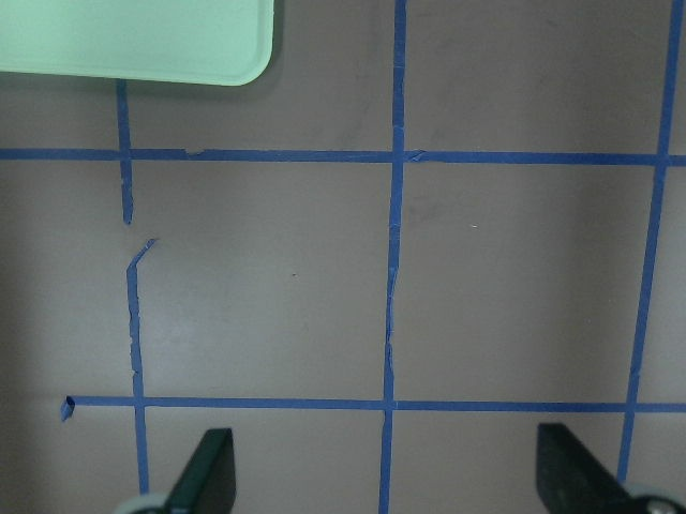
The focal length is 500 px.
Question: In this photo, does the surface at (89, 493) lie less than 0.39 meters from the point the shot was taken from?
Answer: No.

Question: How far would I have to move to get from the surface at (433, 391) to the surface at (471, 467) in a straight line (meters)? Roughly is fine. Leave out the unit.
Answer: 0.09

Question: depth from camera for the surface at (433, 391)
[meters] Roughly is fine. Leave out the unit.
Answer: 0.48

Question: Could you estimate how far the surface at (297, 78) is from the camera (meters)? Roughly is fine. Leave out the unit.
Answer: 0.43

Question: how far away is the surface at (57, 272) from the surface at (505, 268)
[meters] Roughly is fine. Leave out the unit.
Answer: 0.42

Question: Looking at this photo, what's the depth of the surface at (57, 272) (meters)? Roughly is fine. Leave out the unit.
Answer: 0.46

